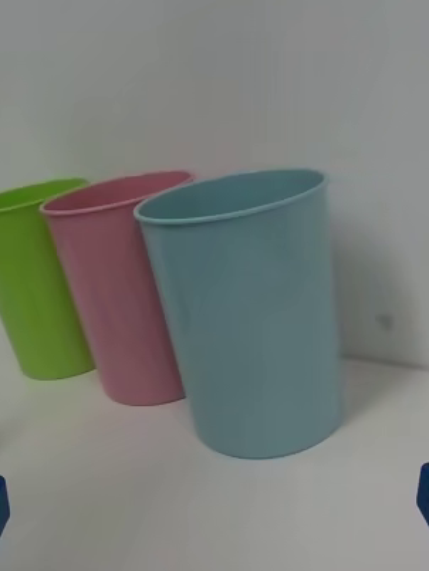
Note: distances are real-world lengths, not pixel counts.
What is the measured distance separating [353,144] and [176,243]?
0.704 feet

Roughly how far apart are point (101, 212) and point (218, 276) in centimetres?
15.0

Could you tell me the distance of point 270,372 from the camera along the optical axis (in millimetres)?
451

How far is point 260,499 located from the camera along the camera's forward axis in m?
0.437

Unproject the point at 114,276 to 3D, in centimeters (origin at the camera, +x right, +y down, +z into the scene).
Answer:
(-9.6, -0.8, 53.9)

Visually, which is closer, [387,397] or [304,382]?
[304,382]

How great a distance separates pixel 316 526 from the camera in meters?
0.400

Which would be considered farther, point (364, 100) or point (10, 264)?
point (10, 264)

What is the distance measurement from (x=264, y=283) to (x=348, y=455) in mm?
172

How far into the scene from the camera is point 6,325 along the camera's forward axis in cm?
69.3

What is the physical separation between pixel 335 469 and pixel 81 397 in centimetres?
32.3

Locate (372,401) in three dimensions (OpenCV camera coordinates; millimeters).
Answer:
(154, 113, 537)

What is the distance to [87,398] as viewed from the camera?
0.643 meters

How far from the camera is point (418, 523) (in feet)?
1.254

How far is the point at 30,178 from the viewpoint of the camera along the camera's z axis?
2.689 feet

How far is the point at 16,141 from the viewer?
0.811m

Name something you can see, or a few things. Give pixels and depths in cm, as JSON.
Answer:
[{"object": "light blue bin", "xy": [247, 307], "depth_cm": 42.7}, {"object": "pink bin", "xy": [121, 283], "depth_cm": 54.1}, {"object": "lime green cup", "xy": [26, 279], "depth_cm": 65.5}]
